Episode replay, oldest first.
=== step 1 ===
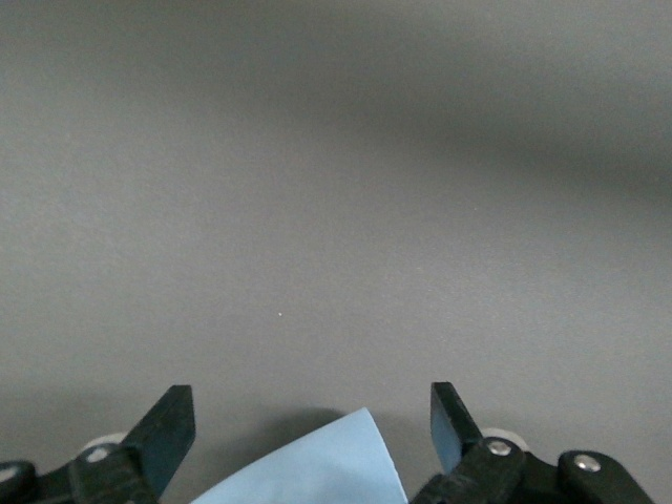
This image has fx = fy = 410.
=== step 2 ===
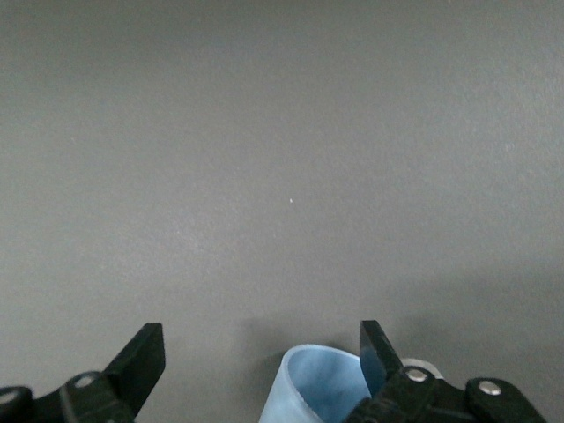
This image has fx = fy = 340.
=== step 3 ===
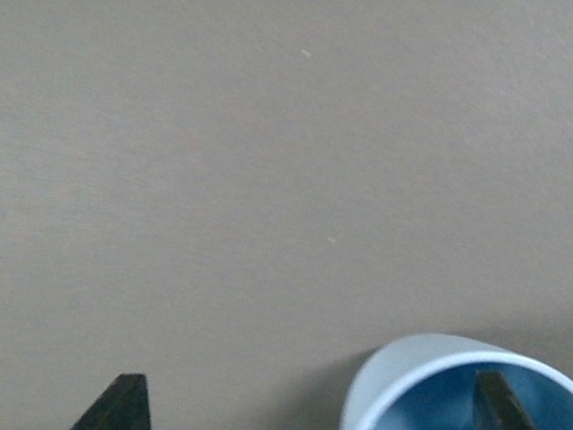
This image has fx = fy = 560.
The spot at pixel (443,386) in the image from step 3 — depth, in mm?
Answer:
About 245 millimeters.
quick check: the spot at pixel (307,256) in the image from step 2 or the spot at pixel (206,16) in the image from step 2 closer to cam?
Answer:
The spot at pixel (307,256) in the image from step 2 is closer.
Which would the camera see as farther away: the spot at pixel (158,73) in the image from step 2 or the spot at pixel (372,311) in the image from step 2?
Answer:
That would be the spot at pixel (158,73) in the image from step 2.
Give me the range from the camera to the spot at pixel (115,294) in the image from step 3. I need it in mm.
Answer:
258 millimeters.
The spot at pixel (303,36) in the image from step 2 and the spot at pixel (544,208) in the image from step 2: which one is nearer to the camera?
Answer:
Closer: the spot at pixel (544,208) in the image from step 2
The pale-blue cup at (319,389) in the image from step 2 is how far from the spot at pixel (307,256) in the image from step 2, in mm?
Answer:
Looks like 67 millimeters.
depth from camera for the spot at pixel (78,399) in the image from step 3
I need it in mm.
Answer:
Around 256 millimeters.
